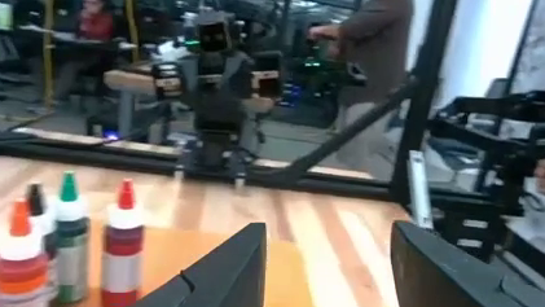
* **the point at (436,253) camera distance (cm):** 8.1
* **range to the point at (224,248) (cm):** 8.8
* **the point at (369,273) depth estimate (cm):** 52.3
